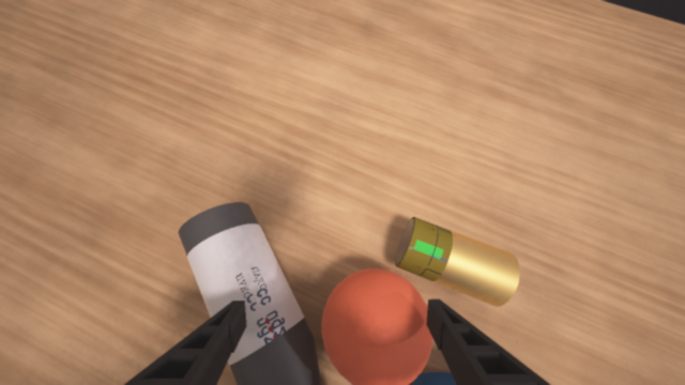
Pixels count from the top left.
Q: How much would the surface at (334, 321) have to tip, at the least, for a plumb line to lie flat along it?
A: 37°
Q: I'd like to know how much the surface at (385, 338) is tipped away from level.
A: 2°
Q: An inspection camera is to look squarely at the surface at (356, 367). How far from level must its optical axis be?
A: 52°
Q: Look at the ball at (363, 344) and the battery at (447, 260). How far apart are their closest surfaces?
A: 6 mm
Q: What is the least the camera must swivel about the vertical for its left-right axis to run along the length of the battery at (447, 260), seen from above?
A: 21°
